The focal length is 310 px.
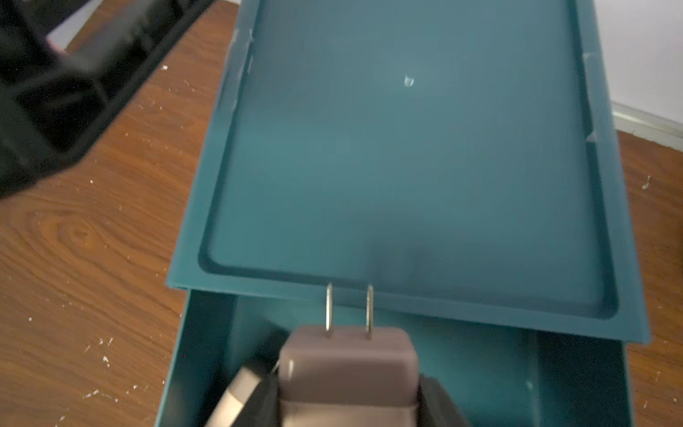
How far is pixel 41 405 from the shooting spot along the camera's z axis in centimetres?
30.1

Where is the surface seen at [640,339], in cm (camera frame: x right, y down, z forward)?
(10.9, 4.3, 11.5)

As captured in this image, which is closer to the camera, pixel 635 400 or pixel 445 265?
pixel 445 265

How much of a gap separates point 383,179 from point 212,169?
78 mm

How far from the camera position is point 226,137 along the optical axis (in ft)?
0.46

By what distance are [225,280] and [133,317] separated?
297 mm

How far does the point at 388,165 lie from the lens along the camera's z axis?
5.76 inches

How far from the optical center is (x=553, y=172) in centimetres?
14.7

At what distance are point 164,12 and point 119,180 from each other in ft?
1.31

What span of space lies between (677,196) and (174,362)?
1.837ft

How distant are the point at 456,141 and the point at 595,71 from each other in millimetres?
78

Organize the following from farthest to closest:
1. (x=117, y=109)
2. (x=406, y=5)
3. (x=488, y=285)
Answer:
1. (x=406, y=5)
2. (x=488, y=285)
3. (x=117, y=109)

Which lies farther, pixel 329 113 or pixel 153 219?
pixel 153 219

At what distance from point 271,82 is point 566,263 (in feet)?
0.52

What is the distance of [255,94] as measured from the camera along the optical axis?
15.7 centimetres

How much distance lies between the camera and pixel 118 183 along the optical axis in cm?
38.9

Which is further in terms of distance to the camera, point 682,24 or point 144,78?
point 682,24

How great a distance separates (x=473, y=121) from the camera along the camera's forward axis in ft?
0.51

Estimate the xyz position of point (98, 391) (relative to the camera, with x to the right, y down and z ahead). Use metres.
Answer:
(-0.255, 0.174, 0.307)

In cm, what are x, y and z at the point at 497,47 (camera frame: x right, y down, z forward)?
(8.4, -8.4, 17.3)

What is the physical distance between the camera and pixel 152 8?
73 mm

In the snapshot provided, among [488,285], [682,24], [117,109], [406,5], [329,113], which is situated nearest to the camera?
[117,109]

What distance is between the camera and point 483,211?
0.14 metres
